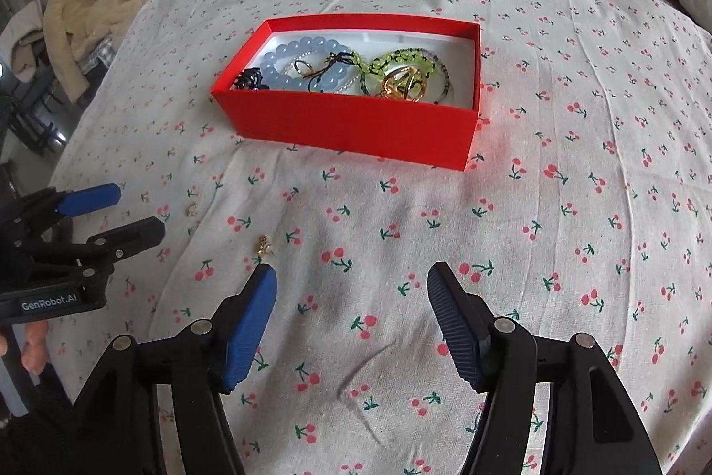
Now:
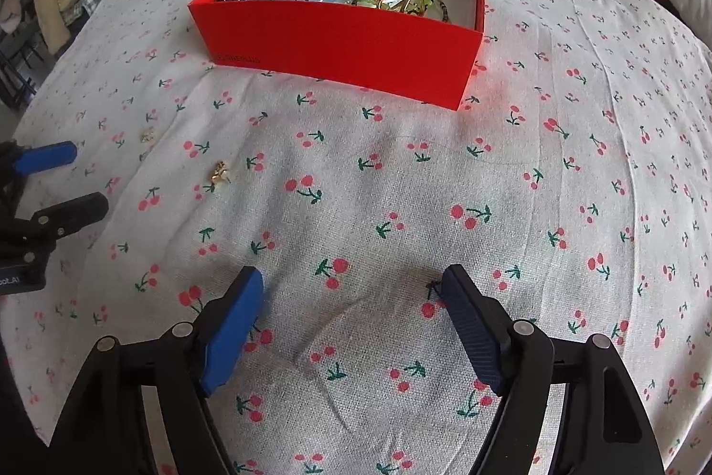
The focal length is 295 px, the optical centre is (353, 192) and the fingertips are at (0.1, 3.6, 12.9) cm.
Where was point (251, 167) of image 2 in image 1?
[291, 241]
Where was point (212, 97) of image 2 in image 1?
[246, 173]
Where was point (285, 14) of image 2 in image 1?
[302, 103]
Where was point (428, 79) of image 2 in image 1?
[436, 148]
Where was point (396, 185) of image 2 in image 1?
[412, 250]
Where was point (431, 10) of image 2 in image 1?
[433, 75]
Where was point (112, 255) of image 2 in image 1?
[176, 319]
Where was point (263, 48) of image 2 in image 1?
[285, 126]
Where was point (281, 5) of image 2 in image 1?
[298, 96]
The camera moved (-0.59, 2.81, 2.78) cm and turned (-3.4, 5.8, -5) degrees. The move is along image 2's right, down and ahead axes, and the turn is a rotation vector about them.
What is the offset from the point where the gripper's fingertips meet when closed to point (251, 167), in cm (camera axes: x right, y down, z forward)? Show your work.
In image 1: (291, 241)
Lens distortion: small
Corrected for the turn = (291, 241) rotated by (3.4, -5.8, 5) degrees = (256, 217)
Disparity in y = 217 − 167 = 50 px
Pixels from centre = 217 − 192 = 25 px
Depth = (focal length × move down − pixels from centre × move ahead) / disparity = (295 × 2.81 − 25 × 2.78) / 50 = (828.95 − 69.5) / 50 = 759.45 / 50 = 15.2 cm
Right of the camera ≈ -5.5 cm
Down from the camera ≈ -1.4 cm
From the fingertips = (right, down, depth) − fingertips = (-5.5, -1.4, 15.2) − (0.1, 3.6, 12.9) = (-5.6, -5.0, 2.3) cm
Between the fingers? no
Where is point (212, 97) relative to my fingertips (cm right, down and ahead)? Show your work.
In image 1: (246, 173)
Lens distortion: too large to triangulate
Depth by eye ≈ 16.9 cm
Right of the camera ≈ -9.1 cm
Down from the camera ≈ -6.2 cm
From the fingertips = (right, down, depth) − fingertips = (-9.1, -6.2, 16.9) − (0.1, 3.6, 12.9) = (-9.2, -9.8, 4.0) cm
Between the fingers? no
